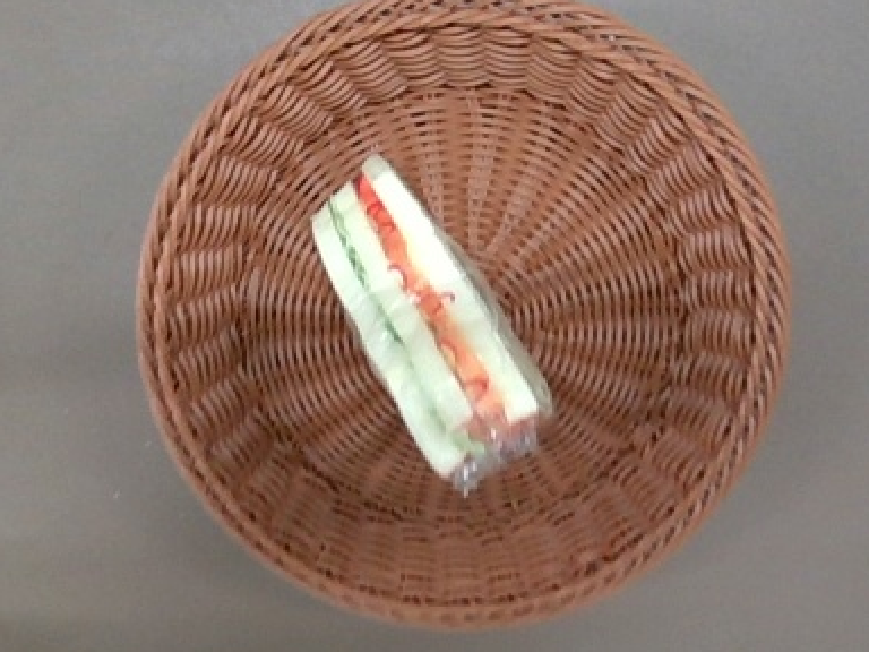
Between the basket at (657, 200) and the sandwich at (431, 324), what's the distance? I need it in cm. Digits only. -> 14.3
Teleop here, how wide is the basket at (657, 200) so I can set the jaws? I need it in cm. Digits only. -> 28.6
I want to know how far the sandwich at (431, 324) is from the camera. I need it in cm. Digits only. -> 34.8
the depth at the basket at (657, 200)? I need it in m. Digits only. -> 0.415
